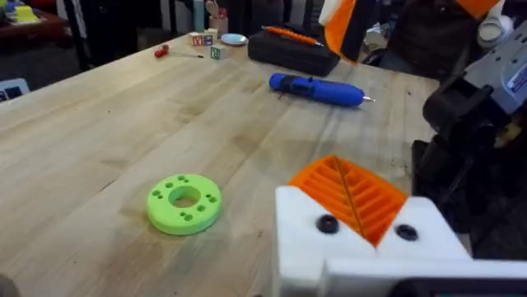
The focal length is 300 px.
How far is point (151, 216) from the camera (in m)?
0.343
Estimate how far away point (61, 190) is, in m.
0.383
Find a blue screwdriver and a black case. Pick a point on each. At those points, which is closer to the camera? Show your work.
Blue screwdriver: at (317, 89), depth: about 64.0 cm
Black case: at (293, 49), depth: about 77.1 cm
Compare the depths: 64.0 < 77.1
Closer to the camera: blue screwdriver
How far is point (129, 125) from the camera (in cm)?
51.8
